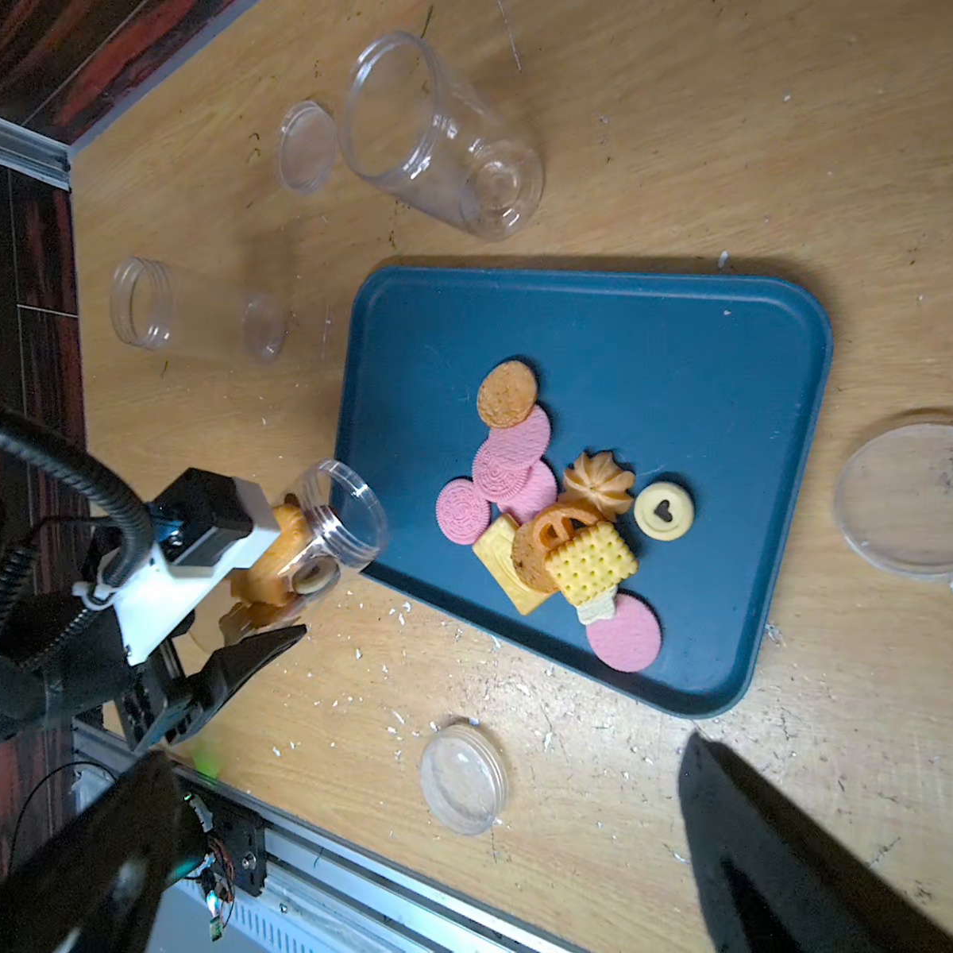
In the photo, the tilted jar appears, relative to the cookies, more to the left.
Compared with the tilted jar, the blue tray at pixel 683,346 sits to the right in the photo.
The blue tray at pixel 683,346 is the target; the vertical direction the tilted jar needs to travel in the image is up.
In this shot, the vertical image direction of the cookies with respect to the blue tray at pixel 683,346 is down.
